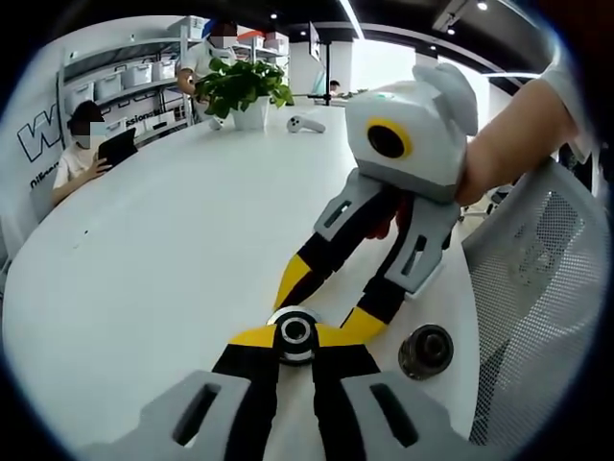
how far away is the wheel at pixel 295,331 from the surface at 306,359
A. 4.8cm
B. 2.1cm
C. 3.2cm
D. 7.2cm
B
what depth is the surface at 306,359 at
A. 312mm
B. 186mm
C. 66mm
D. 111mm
D
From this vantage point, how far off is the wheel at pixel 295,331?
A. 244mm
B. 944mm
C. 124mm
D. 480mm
C
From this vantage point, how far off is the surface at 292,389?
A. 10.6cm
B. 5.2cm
A
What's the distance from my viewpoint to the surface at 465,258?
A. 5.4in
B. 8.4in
B
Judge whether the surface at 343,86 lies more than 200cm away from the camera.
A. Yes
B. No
A
